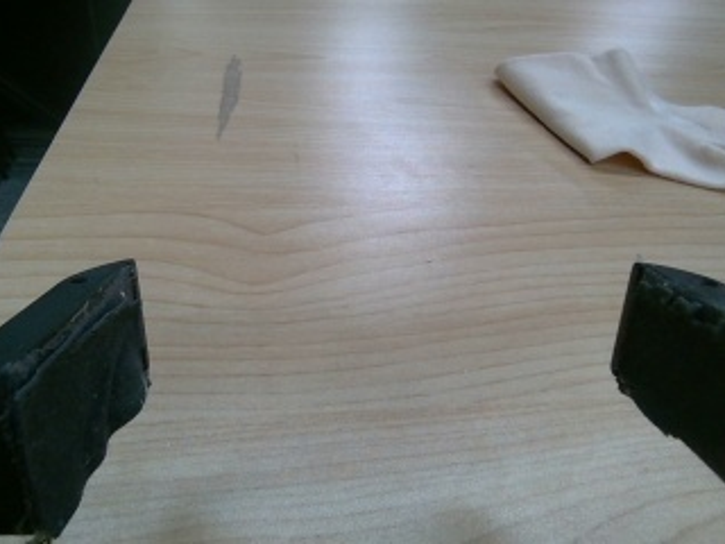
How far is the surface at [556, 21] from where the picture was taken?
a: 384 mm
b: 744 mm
a
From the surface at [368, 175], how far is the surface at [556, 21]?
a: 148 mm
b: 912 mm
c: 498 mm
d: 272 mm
d
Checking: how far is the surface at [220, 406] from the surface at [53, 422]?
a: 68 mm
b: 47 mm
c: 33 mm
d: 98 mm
a
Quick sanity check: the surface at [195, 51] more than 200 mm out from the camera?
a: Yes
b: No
a
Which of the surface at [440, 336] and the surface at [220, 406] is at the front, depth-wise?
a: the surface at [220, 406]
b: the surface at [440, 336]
a
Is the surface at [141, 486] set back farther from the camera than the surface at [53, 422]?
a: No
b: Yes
b
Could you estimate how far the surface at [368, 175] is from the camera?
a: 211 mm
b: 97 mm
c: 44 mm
a
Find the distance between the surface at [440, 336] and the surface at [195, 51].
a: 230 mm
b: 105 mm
a
